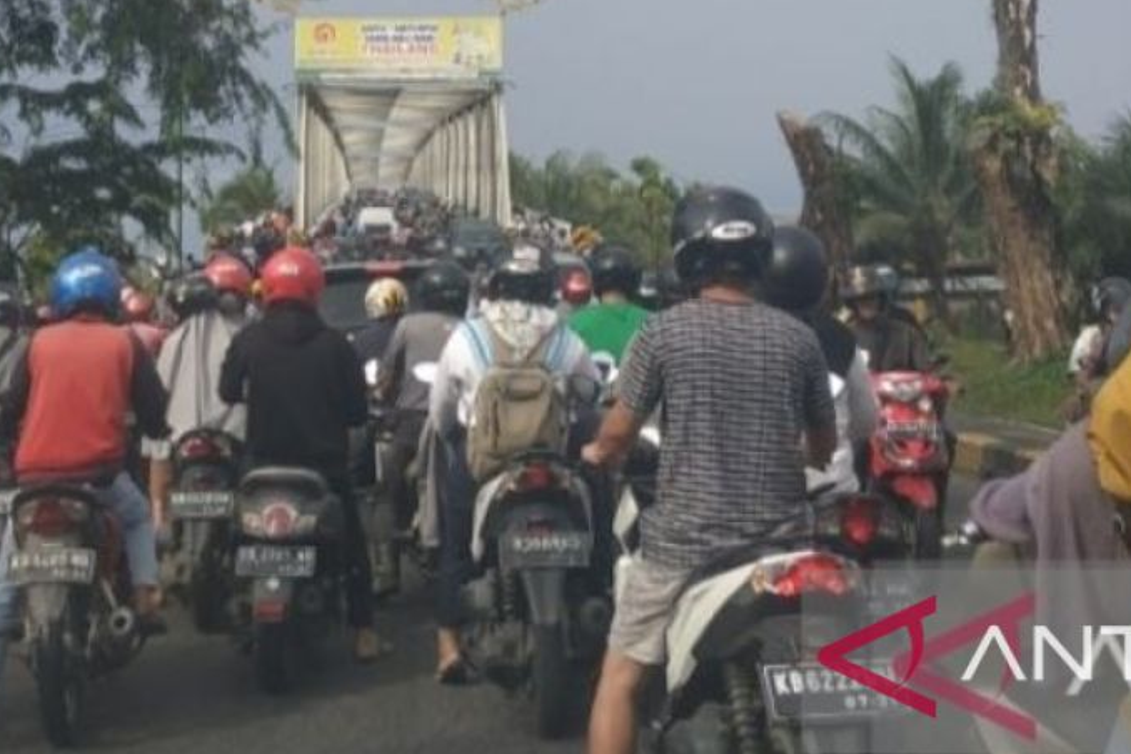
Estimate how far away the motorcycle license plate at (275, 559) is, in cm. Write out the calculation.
Opposite edges: (234, 561), (316, 561)
Physical size ≈ 30.4 cm
Apparent size = 316 − 234 = 82 px
Focal length ≈ 2470 px
Distance from the camera = focal length × physical size ÷ apparent size = 2470 × 30.4 ÷ 82 = 915.7 cm
